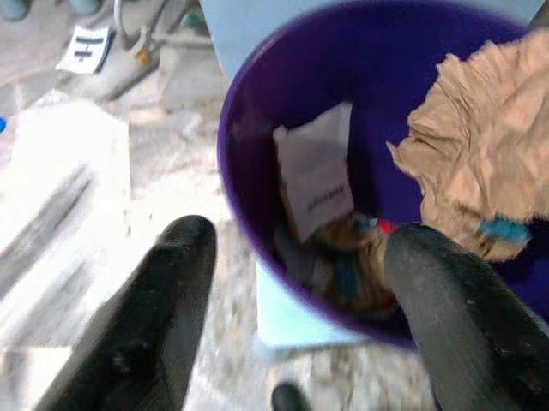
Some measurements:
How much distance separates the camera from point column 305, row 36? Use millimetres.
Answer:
273
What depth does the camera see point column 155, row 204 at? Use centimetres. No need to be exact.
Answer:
86
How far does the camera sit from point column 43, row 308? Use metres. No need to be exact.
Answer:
0.76
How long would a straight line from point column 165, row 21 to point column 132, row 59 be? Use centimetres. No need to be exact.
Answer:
18
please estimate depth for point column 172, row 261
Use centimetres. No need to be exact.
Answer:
7
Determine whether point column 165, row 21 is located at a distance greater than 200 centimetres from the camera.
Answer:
No
